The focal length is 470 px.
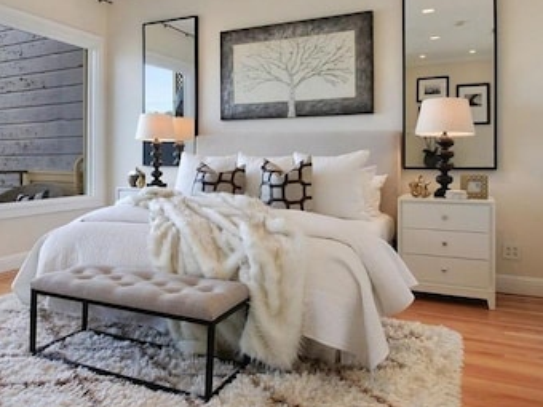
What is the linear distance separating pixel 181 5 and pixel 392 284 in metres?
3.69

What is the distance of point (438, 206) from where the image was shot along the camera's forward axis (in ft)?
11.5

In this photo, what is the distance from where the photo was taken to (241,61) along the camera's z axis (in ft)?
14.7

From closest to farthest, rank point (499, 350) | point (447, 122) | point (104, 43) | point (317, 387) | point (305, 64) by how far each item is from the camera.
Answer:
point (317, 387), point (499, 350), point (447, 122), point (305, 64), point (104, 43)

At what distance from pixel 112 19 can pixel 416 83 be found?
3.38 meters

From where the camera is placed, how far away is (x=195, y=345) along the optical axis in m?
2.38

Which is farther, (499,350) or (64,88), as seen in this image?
(64,88)

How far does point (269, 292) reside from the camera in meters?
2.18

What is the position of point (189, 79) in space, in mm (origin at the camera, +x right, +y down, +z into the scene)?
(-855, -1288, 4712)

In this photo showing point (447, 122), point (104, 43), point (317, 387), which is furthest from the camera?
point (104, 43)

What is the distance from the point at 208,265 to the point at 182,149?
2749 mm

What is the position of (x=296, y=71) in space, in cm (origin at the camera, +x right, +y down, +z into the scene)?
(22, -122, 429)

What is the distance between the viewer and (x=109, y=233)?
2.64m

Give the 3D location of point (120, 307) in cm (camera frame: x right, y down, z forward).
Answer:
(-66, 44, 206)

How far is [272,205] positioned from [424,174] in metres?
1.42

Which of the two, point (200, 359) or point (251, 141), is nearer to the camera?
point (200, 359)

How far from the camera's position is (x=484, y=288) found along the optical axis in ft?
11.4

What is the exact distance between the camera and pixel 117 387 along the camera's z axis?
6.74ft

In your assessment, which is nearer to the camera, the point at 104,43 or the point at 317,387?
the point at 317,387

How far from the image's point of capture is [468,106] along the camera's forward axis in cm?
351

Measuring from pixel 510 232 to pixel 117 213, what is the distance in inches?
114

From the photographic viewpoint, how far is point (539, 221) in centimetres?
373

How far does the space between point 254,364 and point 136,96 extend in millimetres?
3594
